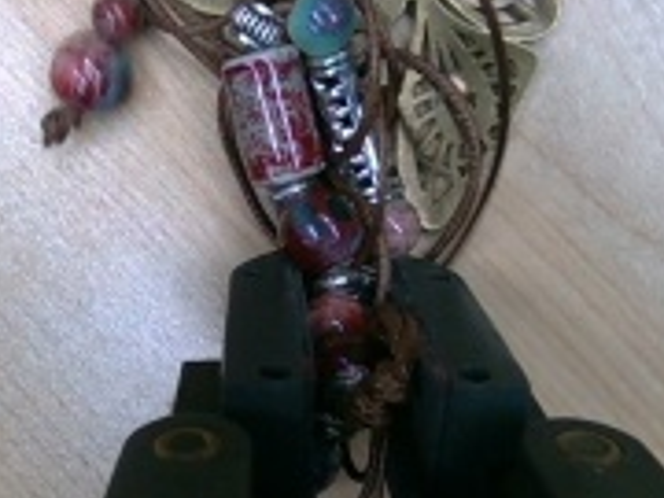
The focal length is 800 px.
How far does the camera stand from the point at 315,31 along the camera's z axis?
8.1 cm

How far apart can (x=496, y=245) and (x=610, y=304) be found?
0.02 metres

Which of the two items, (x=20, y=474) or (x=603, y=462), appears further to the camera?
(x=20, y=474)

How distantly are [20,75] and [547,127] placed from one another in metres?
0.07

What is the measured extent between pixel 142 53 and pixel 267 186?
0.03 meters

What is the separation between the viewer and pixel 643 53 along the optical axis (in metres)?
0.11

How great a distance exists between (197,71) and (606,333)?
0.07 meters

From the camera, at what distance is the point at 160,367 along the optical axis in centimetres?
11.0

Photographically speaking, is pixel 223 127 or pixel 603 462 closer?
pixel 603 462

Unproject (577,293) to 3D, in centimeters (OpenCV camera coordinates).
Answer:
(3.3, 0.6, 11.0)

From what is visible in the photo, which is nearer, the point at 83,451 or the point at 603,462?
the point at 603,462

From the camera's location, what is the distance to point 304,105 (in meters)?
0.08

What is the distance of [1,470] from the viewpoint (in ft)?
0.36

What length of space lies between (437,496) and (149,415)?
50 millimetres

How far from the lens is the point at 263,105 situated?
8.2 cm

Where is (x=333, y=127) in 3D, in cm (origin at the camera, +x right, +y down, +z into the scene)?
(0.0, -1.2, 8.4)

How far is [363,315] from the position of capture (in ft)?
0.28

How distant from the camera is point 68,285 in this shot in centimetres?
10.8

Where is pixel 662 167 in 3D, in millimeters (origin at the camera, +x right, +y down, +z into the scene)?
(43, -10, 108)

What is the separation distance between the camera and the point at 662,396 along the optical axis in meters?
0.11

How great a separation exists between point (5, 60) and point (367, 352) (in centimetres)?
6.1
